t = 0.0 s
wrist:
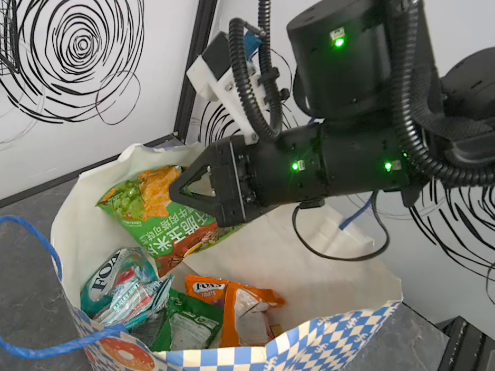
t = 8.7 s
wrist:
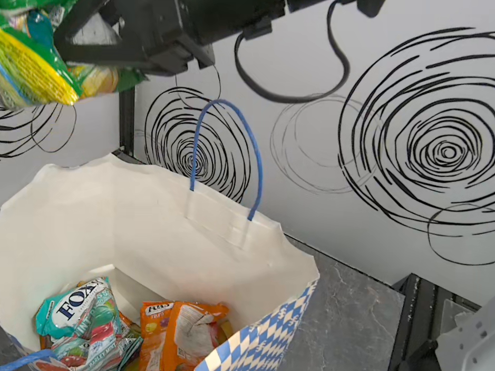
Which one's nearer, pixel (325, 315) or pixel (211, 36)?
When pixel (325, 315) and pixel (211, 36) are compared by distance to the camera, the closer is pixel (211, 36).
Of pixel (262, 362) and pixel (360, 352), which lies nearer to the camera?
Looking at pixel (262, 362) and pixel (360, 352), the camera sits closer to pixel (262, 362).
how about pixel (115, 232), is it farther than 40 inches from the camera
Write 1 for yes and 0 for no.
0
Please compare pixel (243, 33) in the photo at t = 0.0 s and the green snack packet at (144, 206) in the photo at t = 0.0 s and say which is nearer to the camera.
Weighing pixel (243, 33) in the photo at t = 0.0 s against the green snack packet at (144, 206) in the photo at t = 0.0 s for camera distance, the nearer is pixel (243, 33) in the photo at t = 0.0 s.
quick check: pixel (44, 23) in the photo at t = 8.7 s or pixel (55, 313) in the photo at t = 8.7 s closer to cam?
Out of pixel (44, 23) in the photo at t = 8.7 s and pixel (55, 313) in the photo at t = 8.7 s, closest to the camera is pixel (44, 23) in the photo at t = 8.7 s.
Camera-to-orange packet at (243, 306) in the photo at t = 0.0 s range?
The depth of the orange packet at (243, 306) in the photo at t = 0.0 s is 17.2 inches.
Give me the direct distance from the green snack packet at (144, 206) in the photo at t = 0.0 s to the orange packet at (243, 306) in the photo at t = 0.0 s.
The real-world distance between the green snack packet at (144, 206) in the photo at t = 0.0 s and the orange packet at (243, 306) in the photo at t = 0.0 s is approximately 6.9 inches.
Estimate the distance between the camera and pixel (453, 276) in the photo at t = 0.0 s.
The z-distance from the camera to pixel (453, 276) in the photo at t = 0.0 s is 29.2 inches.
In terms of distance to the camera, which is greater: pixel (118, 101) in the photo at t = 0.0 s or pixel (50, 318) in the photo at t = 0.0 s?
Ranking pixel (118, 101) in the photo at t = 0.0 s and pixel (50, 318) in the photo at t = 0.0 s by depth, the farther comes out as pixel (118, 101) in the photo at t = 0.0 s.
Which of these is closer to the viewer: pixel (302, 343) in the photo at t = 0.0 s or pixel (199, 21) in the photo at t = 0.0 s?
When pixel (302, 343) in the photo at t = 0.0 s and pixel (199, 21) in the photo at t = 0.0 s are compared by distance to the camera, the closer is pixel (302, 343) in the photo at t = 0.0 s.
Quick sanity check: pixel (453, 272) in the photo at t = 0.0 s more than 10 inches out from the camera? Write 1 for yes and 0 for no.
1
